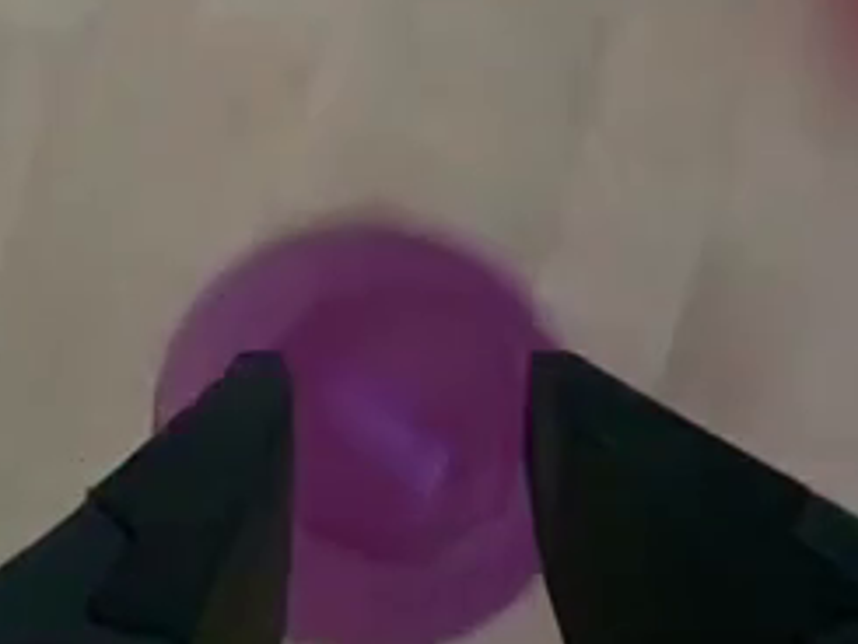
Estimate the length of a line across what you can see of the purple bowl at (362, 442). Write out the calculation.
Physical span: about 13.5 cm
Edge pixels: (270, 247), (500, 615)
Span in pixels = sqrt((500 - 270)^2 + (615 - 247)^2) = 434 px
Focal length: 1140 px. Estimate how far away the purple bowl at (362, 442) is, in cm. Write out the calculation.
Depth = focal length * physical span / span in pixels = 1140 * 13.5 / 434 = 35.5 cm
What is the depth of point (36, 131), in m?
0.398
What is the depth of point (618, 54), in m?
0.357
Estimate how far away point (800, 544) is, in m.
0.068
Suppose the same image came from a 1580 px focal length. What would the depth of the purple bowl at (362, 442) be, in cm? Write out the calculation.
Depth = focal length * physical span / span in pixels = 1580 * 13.5 / 434 = 49.1 cm
